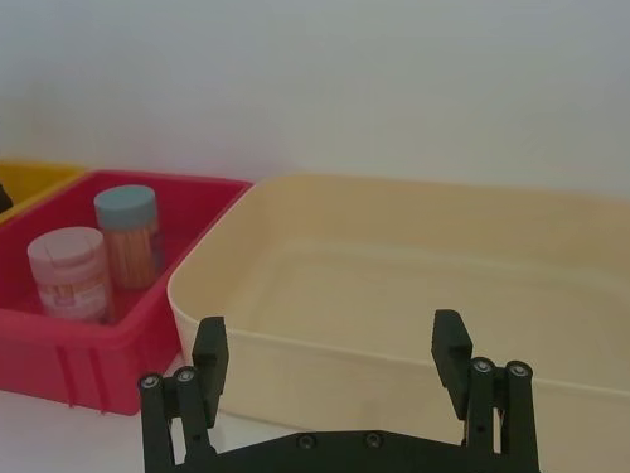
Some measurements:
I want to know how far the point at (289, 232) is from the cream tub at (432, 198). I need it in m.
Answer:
Roughly 0.135 m.
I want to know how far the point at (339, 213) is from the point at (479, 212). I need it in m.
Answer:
Roughly 0.122 m.
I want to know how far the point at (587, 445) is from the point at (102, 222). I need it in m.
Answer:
Roughly 0.336 m.
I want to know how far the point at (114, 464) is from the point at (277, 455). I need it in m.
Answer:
Roughly 0.209 m.
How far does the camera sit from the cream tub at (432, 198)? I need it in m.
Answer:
Roughly 0.434 m.
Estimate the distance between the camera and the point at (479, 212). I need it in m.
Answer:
Roughly 0.429 m.
